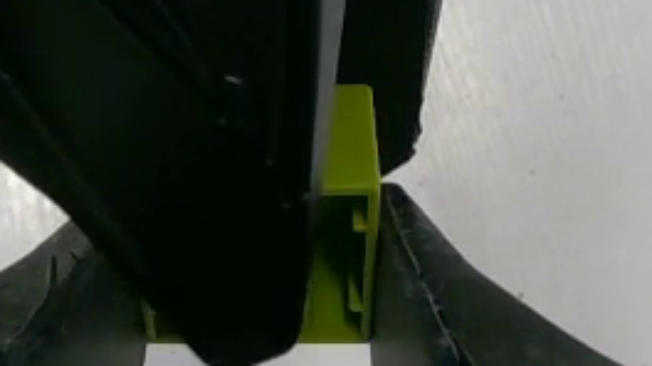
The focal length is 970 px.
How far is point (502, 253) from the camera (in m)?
0.364
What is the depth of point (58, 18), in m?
0.095
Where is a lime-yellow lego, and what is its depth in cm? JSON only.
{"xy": [349, 211], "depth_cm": 12.9}
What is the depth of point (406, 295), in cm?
9.9
